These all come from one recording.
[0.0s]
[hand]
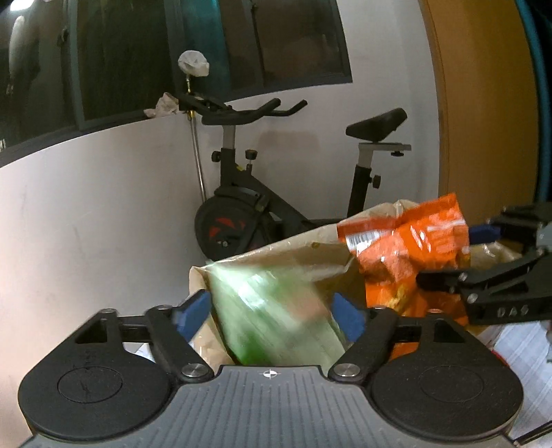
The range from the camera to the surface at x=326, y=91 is 1172 millimeters.
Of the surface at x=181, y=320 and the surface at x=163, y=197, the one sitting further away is the surface at x=163, y=197.
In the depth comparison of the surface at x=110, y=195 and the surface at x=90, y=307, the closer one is the surface at x=90, y=307.
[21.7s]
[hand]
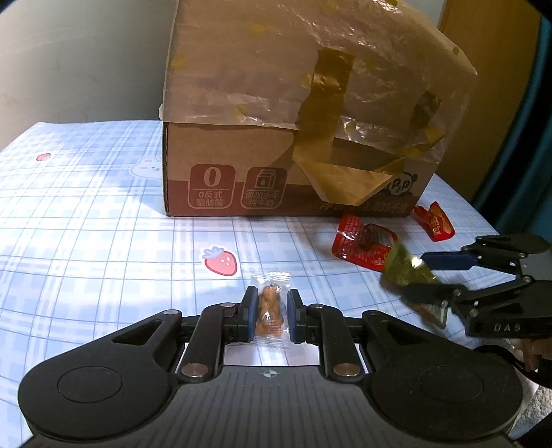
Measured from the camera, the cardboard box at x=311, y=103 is 174 millimeters away.
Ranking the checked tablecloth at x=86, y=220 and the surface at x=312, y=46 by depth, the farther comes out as the checked tablecloth at x=86, y=220.
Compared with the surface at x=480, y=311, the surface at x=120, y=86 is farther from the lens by 736 millimeters.
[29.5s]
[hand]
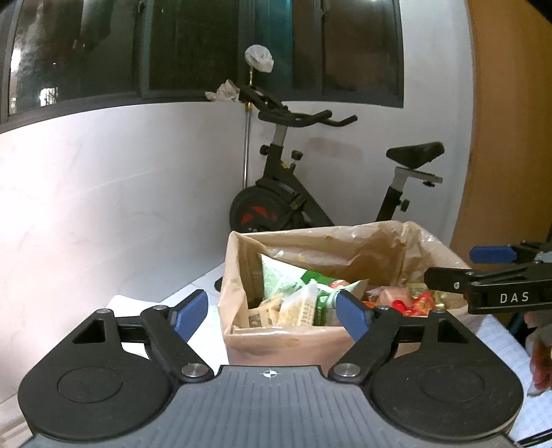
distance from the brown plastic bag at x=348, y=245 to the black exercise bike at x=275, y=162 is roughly 1026 millimeters
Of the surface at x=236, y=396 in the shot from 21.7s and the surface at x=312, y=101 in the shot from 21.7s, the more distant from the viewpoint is the surface at x=312, y=101 in the shot from 21.7s.
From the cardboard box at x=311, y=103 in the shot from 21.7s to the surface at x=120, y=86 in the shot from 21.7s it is 1171 millimeters.
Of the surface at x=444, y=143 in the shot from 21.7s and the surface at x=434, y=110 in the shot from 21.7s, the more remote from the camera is the surface at x=444, y=143 in the shot from 21.7s.
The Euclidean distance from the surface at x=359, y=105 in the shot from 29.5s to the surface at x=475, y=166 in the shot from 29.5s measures 862 millimeters.
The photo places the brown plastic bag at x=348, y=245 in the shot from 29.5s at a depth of 391 millimeters.
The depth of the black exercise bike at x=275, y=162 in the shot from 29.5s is 1335 millimeters.
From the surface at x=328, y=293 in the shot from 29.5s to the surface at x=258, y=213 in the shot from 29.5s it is 1131 millimeters.
